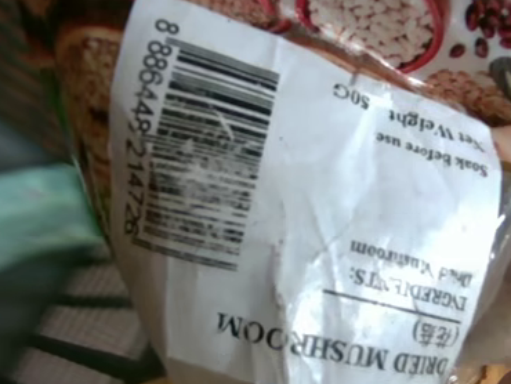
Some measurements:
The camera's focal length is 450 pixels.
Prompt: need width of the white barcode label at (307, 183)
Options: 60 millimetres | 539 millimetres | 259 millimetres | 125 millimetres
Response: 60 millimetres

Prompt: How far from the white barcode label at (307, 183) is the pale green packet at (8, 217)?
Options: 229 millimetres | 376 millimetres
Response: 376 millimetres

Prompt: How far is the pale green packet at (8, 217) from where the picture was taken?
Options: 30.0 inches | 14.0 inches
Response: 14.0 inches

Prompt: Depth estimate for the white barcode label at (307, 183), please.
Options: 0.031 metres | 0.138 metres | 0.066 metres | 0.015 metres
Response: 0.066 metres

